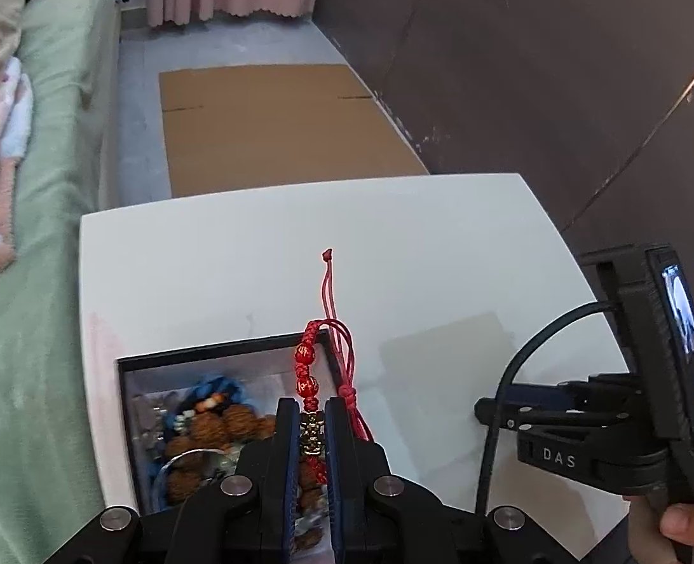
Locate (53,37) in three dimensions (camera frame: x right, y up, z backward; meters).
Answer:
(-0.431, 0.389, -0.381)

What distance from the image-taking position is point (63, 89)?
13.06 inches

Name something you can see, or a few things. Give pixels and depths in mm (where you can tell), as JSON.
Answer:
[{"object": "red cord bracelet", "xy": [304, 376]}, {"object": "black jewelry box", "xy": [130, 411], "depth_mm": 151}, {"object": "dark wall", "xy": [592, 25]}]

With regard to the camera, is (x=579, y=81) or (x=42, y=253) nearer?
(x=42, y=253)

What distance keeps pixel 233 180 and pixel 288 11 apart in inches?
39.70

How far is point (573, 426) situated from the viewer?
163 mm

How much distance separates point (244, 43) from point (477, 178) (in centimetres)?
129.7

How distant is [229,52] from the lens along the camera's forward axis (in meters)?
1.204

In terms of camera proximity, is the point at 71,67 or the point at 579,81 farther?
the point at 579,81

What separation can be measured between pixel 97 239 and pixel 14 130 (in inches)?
7.57

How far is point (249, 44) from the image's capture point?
1261 mm

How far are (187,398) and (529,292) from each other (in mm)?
288

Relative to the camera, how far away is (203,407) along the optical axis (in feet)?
0.583

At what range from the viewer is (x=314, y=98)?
1.143m

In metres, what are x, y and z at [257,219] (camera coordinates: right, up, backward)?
(-0.066, 0.047, -0.284)

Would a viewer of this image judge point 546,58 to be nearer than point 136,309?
No

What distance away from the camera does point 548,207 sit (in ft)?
2.441

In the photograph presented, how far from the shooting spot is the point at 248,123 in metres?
1.007
